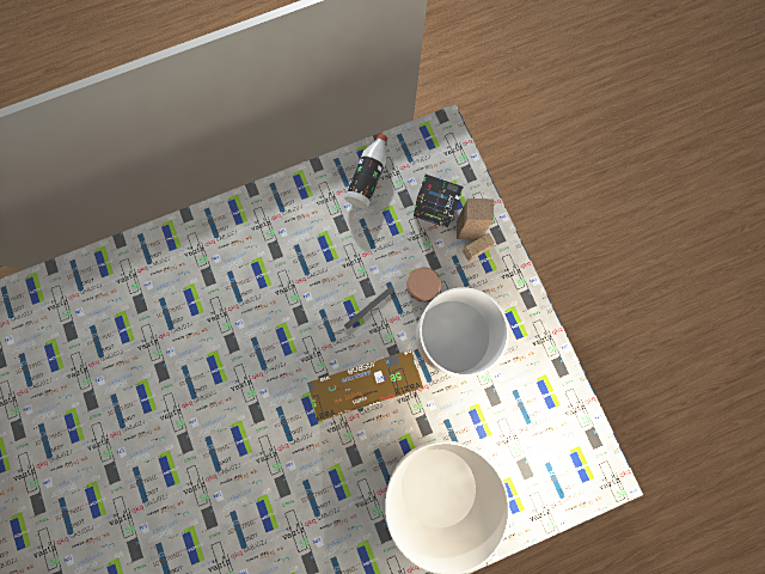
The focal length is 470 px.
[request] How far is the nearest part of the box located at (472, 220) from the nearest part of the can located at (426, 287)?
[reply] Approximately 11.1 centimetres.
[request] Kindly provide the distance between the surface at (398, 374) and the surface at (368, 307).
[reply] Approximately 23.6 centimetres.
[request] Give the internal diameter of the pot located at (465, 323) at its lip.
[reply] Approximately 18.5 centimetres.
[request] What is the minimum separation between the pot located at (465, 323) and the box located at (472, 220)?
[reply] Approximately 15.8 centimetres.
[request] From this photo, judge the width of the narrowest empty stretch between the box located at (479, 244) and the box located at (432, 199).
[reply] Approximately 7.3 centimetres.
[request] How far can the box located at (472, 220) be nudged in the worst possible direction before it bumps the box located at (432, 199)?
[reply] Approximately 1.6 centimetres.
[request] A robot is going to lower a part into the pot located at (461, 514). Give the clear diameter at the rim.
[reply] Approximately 25.0 centimetres.
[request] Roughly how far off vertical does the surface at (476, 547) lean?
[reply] Approximately 10 deg.
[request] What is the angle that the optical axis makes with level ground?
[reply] Approximately 80 deg.
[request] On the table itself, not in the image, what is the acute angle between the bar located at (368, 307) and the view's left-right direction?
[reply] Approximately 40 deg.
